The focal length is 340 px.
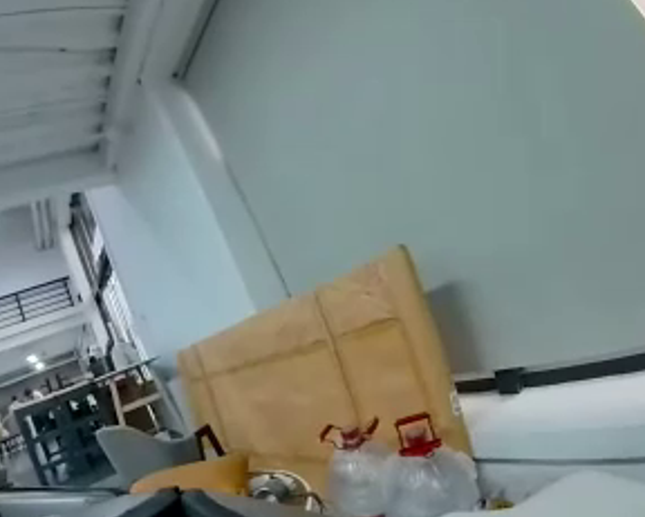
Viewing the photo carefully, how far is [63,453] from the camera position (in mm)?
2092

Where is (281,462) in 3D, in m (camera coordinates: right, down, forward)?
(-0.167, 1.183, 1.783)

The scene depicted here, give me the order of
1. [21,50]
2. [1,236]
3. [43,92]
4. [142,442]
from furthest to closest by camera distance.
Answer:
[1,236]
[43,92]
[21,50]
[142,442]

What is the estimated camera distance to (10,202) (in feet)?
6.720

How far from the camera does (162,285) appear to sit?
2.607 metres

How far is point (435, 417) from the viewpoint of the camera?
3.703 feet

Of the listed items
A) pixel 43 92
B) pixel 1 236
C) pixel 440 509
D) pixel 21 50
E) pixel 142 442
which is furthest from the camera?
pixel 1 236

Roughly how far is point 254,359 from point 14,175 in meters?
2.613

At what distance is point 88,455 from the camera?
2230 millimetres

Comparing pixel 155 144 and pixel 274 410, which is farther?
pixel 155 144

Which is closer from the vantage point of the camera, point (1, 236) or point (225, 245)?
point (225, 245)

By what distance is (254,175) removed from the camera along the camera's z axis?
6.378ft

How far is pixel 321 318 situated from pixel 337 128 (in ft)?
2.699

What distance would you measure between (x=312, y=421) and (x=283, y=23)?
6.305ft

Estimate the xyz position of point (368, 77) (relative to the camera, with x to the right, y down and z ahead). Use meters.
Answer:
(0.216, -0.712, 1.374)

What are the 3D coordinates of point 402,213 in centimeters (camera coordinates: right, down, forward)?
(31.4, -17.6, 143.0)

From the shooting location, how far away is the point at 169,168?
2.142m

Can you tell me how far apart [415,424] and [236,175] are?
1639 mm

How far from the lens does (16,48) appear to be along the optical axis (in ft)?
4.543

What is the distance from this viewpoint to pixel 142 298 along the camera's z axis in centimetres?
304.0

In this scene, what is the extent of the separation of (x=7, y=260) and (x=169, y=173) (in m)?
3.438

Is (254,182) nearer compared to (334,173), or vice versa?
(334,173)

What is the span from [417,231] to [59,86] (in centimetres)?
250.8
